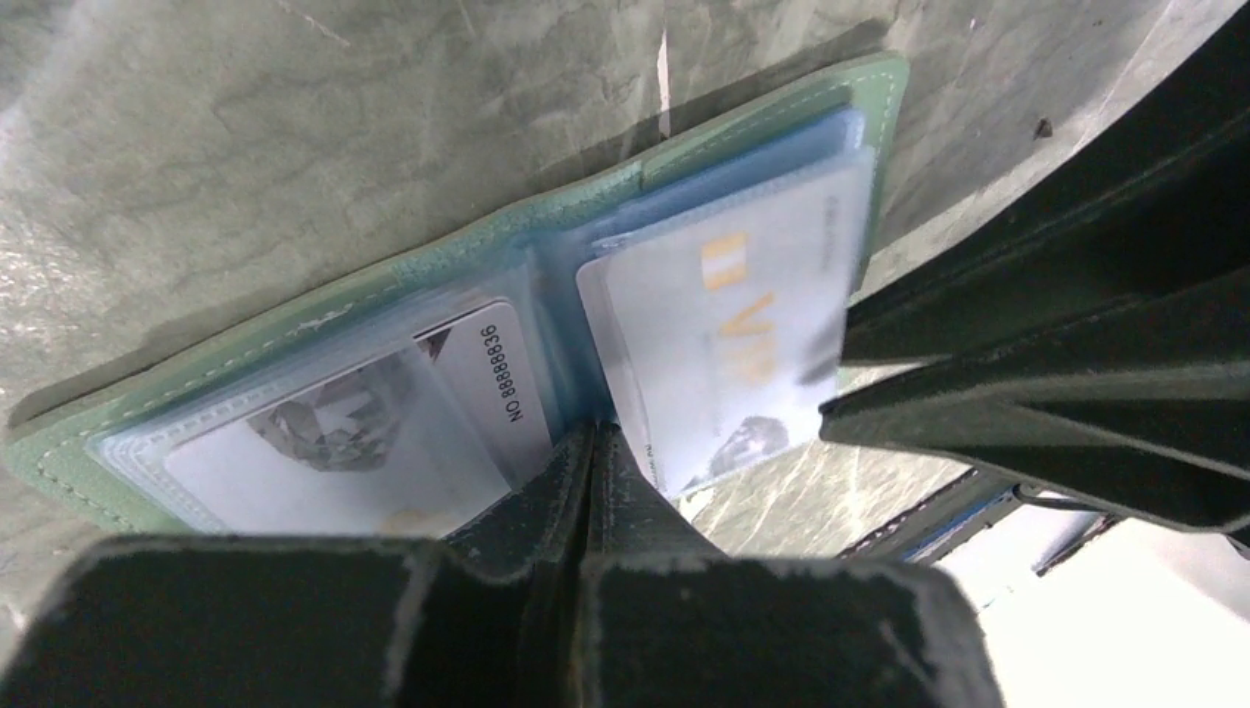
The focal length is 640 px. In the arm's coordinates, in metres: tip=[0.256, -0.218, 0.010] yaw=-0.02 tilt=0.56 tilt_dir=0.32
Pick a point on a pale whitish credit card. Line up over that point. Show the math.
Pale whitish credit card: pixel (714, 301)
Where the gripper would land: (588, 420)
Offset right in the picture ≈ 0.021 m
Offset up in the picture ≈ 0.035 m
Picture right, in the arm's axes = (cos(yaw), sin(yaw)) = (cos(-0.02), sin(-0.02)) = (1.000, -0.020)
Picture up, in the arm's axes = (-sin(yaw), cos(yaw)) = (0.020, 1.000)
Move = offset right × picture right + offset up × picture up = 0.021 × (1.000, -0.020) + 0.035 × (0.020, 1.000) = (0.022, 0.035) m
Goal = tip + move = (0.256, -0.218) + (0.022, 0.035) = (0.278, -0.183) m
Distance to move = √(0.022² + 0.035²) = 0.041 m
Lined up already (within 0.02 m)? 0.041 ≥ 0.02, so no
